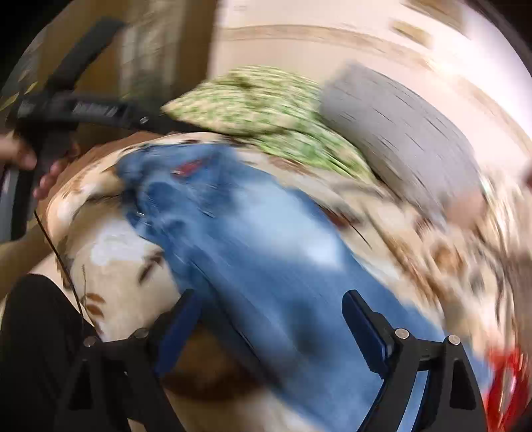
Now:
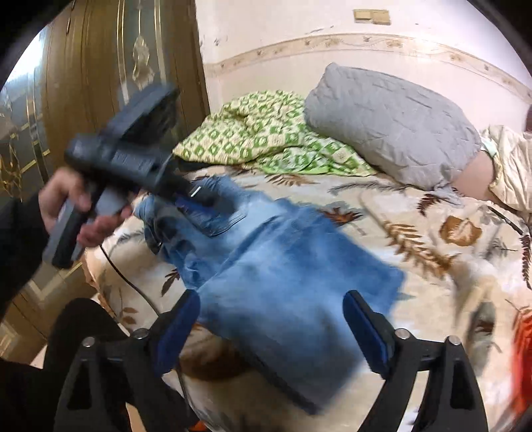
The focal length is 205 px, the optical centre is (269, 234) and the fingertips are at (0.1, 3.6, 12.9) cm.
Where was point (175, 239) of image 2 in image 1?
[167, 214]
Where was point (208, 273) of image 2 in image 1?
[206, 267]
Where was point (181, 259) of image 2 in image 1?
[170, 242]
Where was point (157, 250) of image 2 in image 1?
[136, 222]
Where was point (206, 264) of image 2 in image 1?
[204, 254]
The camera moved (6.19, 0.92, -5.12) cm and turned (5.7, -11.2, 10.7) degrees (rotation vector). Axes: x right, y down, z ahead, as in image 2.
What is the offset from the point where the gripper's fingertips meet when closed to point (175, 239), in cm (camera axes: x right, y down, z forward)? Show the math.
Same point in image 1: (167, 214)
Lens distortion: small
With the camera's turn undone = (167, 214) rotated by (-5.7, 11.2, -10.7) degrees = (213, 249)
Disparity in x = 213 - 175 = 38 px
Pixels from centre = 213 - 269 = -56 px
Depth = (focal length · move right - pixels from centre · move ahead) / disparity = (205 · 6.19 - (-56) · (-5.12)) / 38 = (1268.95 - 286.72) / 38 = 982.23 / 38 = 25.8 cm
Right of the camera ≈ -12.8 cm
Down from the camera ≈ 0.6 cm
Offset = (right, down, depth) - fingertips = (-12.8, 0.6, 25.8) - (0.1, 3.6, 12.9) = (-12.9, -3.0, 12.9) cm
Between the fingers? no
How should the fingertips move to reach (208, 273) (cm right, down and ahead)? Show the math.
Same point in image 1: (206, 267)
Lens distortion: small
With the camera's turn undone = (206, 267) rotated by (-5.7, 11.2, -10.7) degrees = (256, 294)
Disparity in x = 256 - 208 = 48 px
Pixels from centre = 256 - 269 = -13 px
Depth = (focal length · move right - pixels from centre · move ahead) / disparity = (205 · 6.19 - (-13) · (-5.12)) / 48 = (1268.95 - 66.56) / 48 = 1202.39 / 48 = 25.0 cm
Right of the camera ≈ -7.8 cm
Down from the camera ≈ 5.1 cm
Offset = (right, down, depth) - fingertips = (-7.8, 5.1, 25.0) - (0.1, 3.6, 12.9) = (-7.9, 1.5, 12.1) cm
Between the fingers? no
